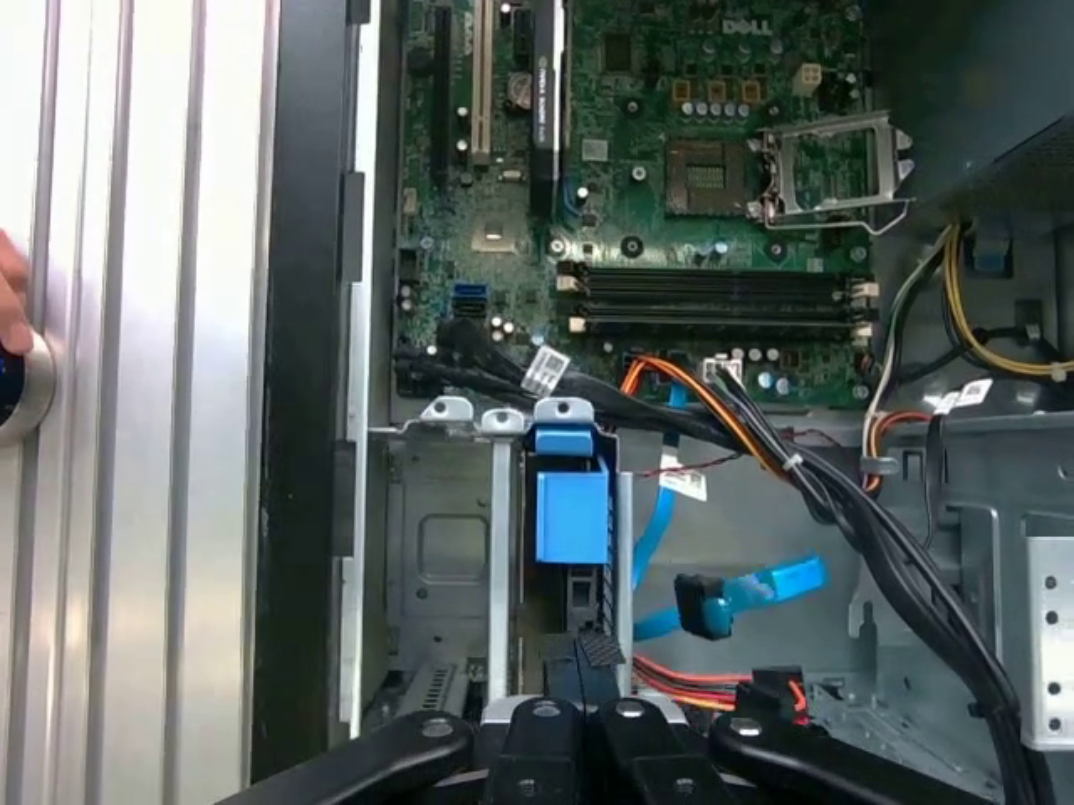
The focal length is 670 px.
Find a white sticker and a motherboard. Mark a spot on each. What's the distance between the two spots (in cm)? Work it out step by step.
White sticker: at (688, 482), depth ~ 29.1 cm
Motherboard: at (594, 210), depth ~ 34.4 cm
Difference across the image ~ 14.0 cm
Depth difference = 34.4 - 29.1 = 5.3 cm
Straight-line distance = sqrt(difference across the image**2 + depth difference**2) = sqrt(14.0**2 + 5.3**2) = 15.0 cm
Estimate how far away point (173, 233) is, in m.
0.36
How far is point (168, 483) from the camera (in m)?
0.35
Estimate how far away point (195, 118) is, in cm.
36.3
